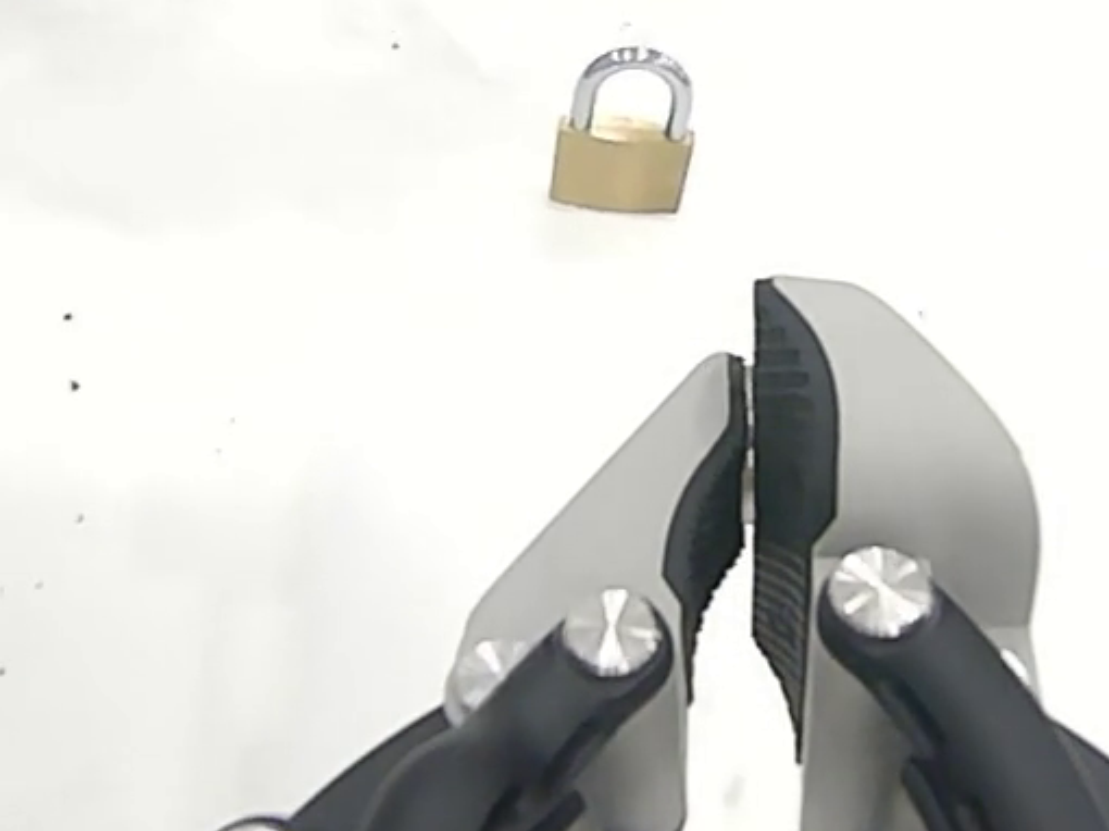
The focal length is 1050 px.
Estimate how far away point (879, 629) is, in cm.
8.3
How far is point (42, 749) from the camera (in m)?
0.207
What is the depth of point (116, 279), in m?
0.285
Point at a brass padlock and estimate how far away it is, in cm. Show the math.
Location: (614, 162)
Endpoints: (564, 121), (692, 137)
Span in pixels = sqrt((692 - 564)^2 + (137 - 121)^2) = 129 px
Real span ≈ 4.1 cm
Depth = focal length * real span / span in pixels = 1050 * 4.1 / 129 = 33.4 cm
